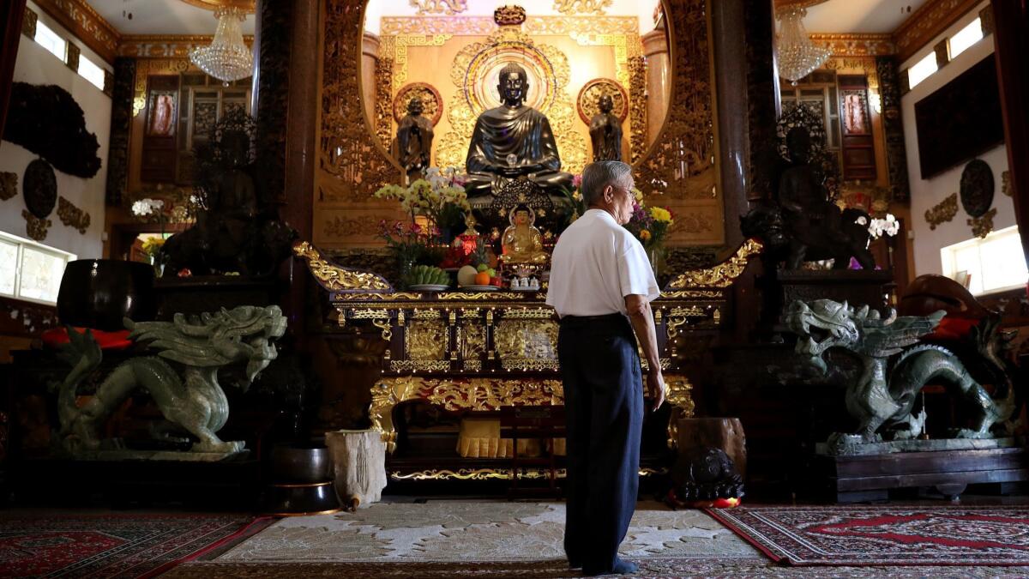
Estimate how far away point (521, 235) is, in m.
4.445
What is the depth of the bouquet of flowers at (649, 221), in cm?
444.9
